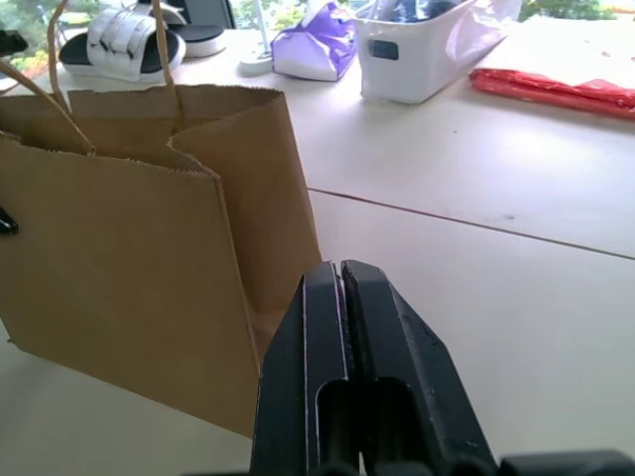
1. Estimate the camera's range to the spot at [510, 444].
~200 mm.
2. How far from the camera would you say the spot at [616, 158] is?
~355 mm.
3. how far away is the spot at [149, 186] from the camera in this shot
~152 mm.
4. Depth check: which is nearer the camera, the spot at [427, 132] or the spot at [572, 295]?
The spot at [572, 295].
5. Tell me the distance from the viewpoint to the spot at [410, 135].
~415 mm.
